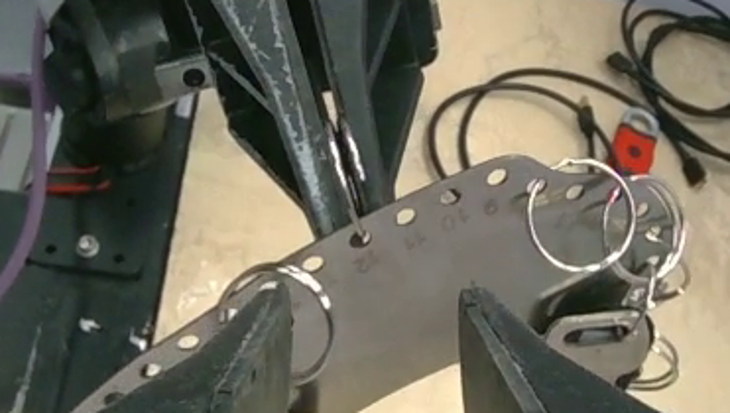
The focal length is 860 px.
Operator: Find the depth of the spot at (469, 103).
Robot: Approx. 26.8 inches
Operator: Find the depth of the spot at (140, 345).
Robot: Approx. 20.5 inches
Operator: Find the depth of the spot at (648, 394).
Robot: Approx. 23.0 inches
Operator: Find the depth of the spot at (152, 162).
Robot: Approx. 22.7 inches
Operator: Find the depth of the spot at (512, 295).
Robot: Approx. 6.9 inches
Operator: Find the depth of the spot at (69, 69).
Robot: Approx. 18.3 inches
